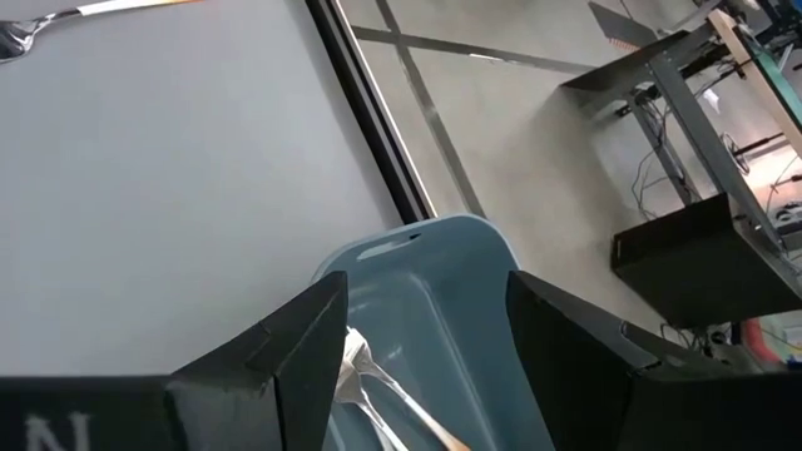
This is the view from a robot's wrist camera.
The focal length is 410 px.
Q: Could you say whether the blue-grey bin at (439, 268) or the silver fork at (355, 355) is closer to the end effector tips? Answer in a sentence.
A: The silver fork is the closer one.
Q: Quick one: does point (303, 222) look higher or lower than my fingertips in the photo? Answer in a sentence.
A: Point (303, 222) is higher in the photo.
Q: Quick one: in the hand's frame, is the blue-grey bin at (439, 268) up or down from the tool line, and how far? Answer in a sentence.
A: Move 0.077 m down.
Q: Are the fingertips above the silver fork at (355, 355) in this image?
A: Yes.
